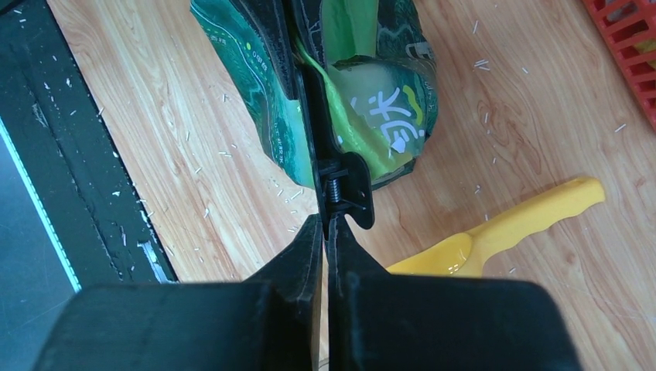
With the gripper as reference, the yellow scoop at pixel (459, 255) sits to the right.
The forward offset of the yellow scoop at pixel (459, 255) from the gripper's fingertips along the gripper's pointing direction is 49 mm.
